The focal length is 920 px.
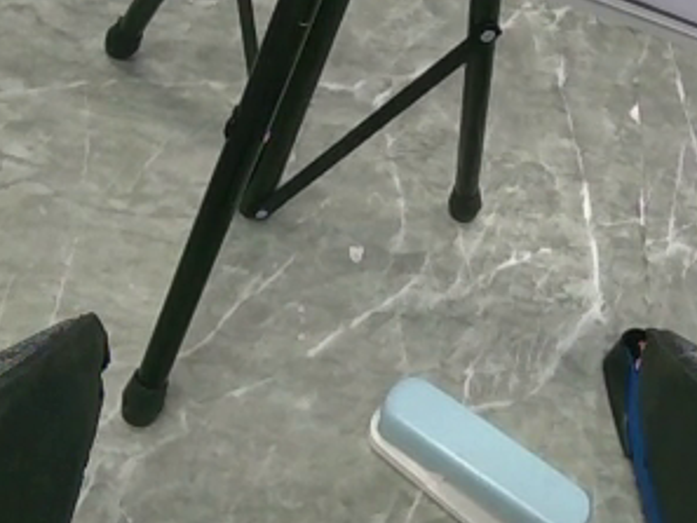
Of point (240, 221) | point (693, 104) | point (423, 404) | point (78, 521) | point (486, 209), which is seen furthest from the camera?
point (693, 104)

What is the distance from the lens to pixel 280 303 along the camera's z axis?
0.472 m

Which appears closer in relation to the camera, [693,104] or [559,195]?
[559,195]

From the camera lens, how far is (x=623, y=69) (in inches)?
25.53

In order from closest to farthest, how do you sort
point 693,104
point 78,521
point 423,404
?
point 78,521
point 423,404
point 693,104

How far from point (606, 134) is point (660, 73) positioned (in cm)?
9.1

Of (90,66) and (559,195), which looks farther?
(559,195)

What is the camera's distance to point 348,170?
1.737 feet

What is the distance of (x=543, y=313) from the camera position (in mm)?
514

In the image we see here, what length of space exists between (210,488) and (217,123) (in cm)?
20.8

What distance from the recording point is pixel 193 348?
0.446 m

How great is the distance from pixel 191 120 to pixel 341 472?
213 millimetres

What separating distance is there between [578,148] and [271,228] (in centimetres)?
22.3

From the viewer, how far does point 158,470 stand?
41.1cm

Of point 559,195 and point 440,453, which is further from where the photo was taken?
point 559,195

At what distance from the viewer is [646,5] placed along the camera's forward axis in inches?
27.71

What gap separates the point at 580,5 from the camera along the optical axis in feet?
2.205

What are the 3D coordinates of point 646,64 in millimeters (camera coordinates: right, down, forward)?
(219, -145, 659)

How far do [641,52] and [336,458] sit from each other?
40.3 cm

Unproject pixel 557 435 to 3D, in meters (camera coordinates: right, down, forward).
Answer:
(0.109, 0.090, 0.475)

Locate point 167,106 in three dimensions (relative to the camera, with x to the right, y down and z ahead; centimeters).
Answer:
(-10.0, -8.6, 51.6)

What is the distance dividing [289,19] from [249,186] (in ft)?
0.560

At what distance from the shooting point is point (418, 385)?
1.397ft
